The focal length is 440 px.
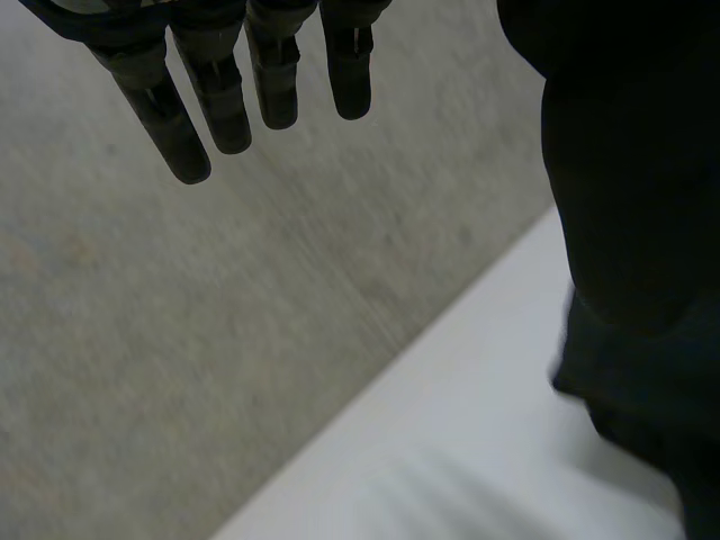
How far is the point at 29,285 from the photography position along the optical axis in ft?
1.779

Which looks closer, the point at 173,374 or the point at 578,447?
the point at 578,447

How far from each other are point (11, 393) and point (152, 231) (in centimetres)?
25.5

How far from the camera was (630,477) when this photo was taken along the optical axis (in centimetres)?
26.6

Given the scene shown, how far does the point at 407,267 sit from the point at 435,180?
153 mm

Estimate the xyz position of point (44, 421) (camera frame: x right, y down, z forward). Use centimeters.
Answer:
(-39.1, 18.3, 54.1)

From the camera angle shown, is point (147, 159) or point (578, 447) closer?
point (578, 447)

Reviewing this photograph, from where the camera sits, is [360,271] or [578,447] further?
[360,271]

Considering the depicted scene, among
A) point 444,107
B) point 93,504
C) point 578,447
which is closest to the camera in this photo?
point 578,447

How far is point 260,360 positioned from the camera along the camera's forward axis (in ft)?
2.049

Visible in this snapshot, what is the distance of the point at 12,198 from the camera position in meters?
0.541

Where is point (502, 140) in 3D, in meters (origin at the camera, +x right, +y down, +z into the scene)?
(0.247, -0.234, 0.770)

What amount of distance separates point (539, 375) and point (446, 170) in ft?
1.384

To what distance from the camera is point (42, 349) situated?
54.3cm

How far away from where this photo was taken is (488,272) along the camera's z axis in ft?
2.399

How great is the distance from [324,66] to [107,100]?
0.309 m

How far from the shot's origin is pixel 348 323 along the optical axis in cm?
66.8

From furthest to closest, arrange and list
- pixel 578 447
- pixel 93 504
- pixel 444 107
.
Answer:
pixel 444 107 > pixel 93 504 > pixel 578 447

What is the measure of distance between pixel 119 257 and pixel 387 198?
0.390 meters

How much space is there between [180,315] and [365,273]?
10.63 inches

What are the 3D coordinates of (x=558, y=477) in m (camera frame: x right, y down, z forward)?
(0.135, 0.139, 0.299)

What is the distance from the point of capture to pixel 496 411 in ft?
1.324

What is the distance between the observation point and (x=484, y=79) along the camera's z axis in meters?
0.765
